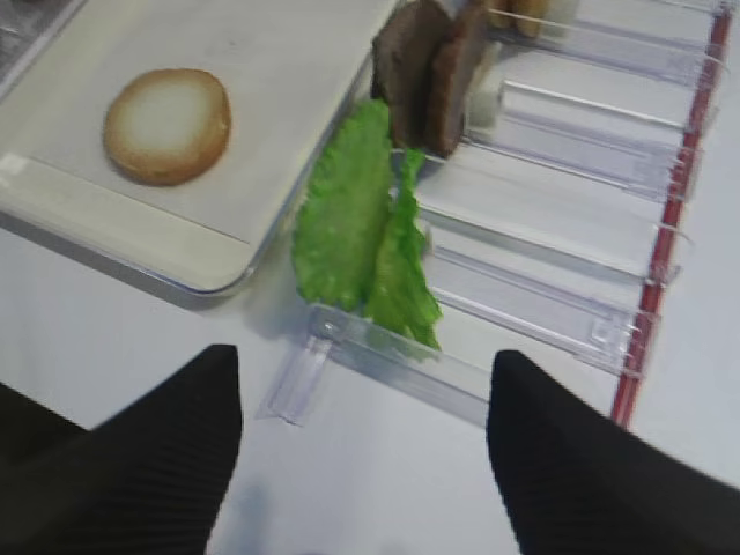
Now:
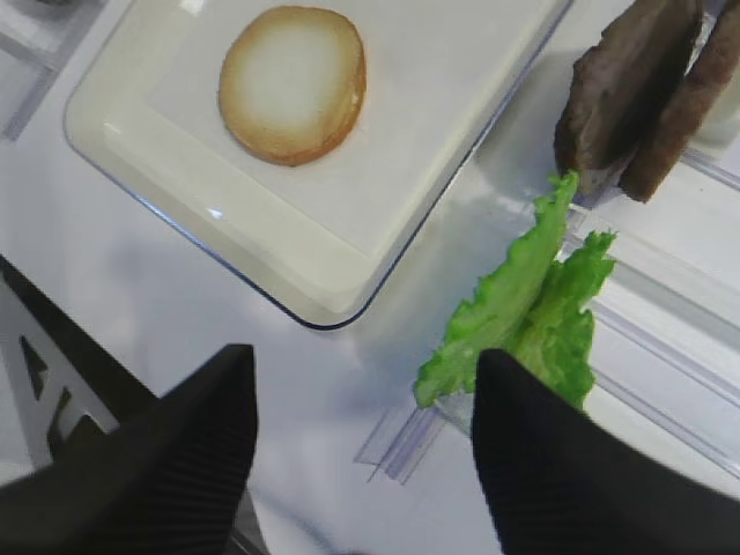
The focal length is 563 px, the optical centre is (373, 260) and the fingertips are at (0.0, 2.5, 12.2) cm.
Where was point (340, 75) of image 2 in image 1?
[208, 111]
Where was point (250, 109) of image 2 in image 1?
[132, 142]
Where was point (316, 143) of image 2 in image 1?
[192, 159]
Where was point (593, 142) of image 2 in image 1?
[397, 98]
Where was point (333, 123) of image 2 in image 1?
[206, 143]
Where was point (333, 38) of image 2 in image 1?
[200, 87]
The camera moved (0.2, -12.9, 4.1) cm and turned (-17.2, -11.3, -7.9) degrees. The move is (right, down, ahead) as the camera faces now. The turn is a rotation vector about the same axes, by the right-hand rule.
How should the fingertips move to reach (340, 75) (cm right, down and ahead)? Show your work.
Same point in image 1: (208, 111)
Lens distortion: small
With the camera's turn undone = (208, 111) rotated by (17.2, 11.3, 7.9) degrees = (346, -99)
Parallax in y = -99 − 75 = -174 px
Pixels from centre = -99 − 260 = -359 px
Depth = (focal length × move down − pixels from centre × move ahead) / parallax = (563 × (-12.9) − (-359) × 4.1) / (-174) = (-7262.7 − (-1471.9)) / (-174) = -5790.8 / (-174) = 33.3 cm
Right of the camera = (x − centre x) × depth / focal length = (340 − 373) × 33.3 / 563 = -2.0 cm
Down from the camera = (y − centre y) × depth / focal length = (75 − 260) × 33.3 / 563 = -10.9 cm
Offset = (right, down, depth) − fingertips = (-2.0, -10.9, 33.3) − (0.0, 2.5, 12.2) = (-2.0, -13.4, 21.1) cm
Between the fingers? no
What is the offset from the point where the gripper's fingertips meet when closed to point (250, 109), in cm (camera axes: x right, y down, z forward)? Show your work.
Same point in image 1: (132, 142)
Lens distortion: small
With the camera's turn undone = (132, 142) rotated by (17.2, 11.3, 7.9) degrees = (265, -66)
Parallax in y = -66 − 109 = -175 px
Pixels from centre = -66 − 260 = -326 px
Depth = (focal length × move down − pixels from centre × move ahead) / parallax = (563 × (-12.9) − (-326) × 4.1) / (-175) = (-7262.7 − (-1336.6)) / (-175) = -5926.1 / (-175) = 33.9 cm
Right of the camera = (x − centre x) × depth / focal length = (250 − 373) × 33.9 / 563 = -7.4 cm
Down from the camera = (y − centre y) × depth / focal length = (109 − 260) × 33.9 / 563 = -9.1 cm
Offset = (right, down, depth) − fingertips = (-7.4, -9.1, 33.9) − (0.0, 2.5, 12.2) = (-7.4, -11.6, 21.7) cm
Between the fingers? no
